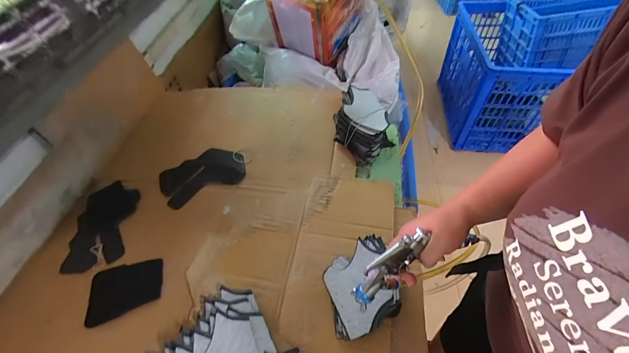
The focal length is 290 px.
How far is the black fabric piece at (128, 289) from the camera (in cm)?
52.1
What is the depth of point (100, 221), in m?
0.612
